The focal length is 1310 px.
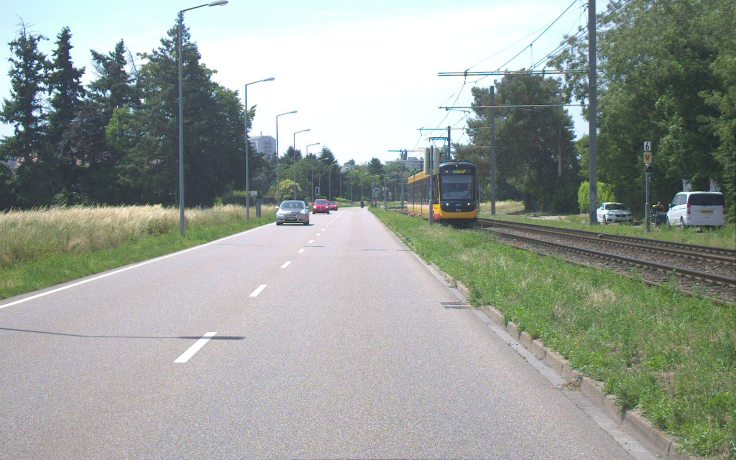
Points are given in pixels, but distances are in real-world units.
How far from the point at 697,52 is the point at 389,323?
179 feet

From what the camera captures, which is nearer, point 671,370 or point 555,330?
point 671,370

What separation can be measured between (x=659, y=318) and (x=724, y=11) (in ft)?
165

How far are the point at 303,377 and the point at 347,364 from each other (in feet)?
3.18

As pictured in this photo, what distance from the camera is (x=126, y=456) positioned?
310 inches

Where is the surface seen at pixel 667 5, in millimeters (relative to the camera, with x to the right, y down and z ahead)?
(15814, -11404, 68681)

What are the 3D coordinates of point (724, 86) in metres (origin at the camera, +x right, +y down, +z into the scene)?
(19.65, -7.56, 71.95)

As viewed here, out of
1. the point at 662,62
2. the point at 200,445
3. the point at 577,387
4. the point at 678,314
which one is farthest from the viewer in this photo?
the point at 662,62

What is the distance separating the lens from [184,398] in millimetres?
10265

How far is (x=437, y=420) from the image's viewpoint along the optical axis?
9199mm

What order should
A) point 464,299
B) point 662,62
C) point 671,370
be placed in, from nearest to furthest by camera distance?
point 671,370 < point 464,299 < point 662,62

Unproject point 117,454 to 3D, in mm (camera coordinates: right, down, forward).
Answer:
(-1507, 1382, 7973)

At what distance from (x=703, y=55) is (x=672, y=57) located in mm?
1566

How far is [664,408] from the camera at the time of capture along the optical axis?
8.62m

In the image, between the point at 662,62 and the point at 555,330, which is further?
the point at 662,62

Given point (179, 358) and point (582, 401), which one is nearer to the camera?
point (582, 401)

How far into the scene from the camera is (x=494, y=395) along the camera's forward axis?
34.5 feet

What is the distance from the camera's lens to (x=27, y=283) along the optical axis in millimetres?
22930

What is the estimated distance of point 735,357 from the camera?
9.50 meters

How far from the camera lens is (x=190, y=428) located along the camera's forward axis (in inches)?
353

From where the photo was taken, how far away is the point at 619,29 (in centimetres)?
7827

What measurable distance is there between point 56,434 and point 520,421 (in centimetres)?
317

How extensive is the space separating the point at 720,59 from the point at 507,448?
62.6 metres
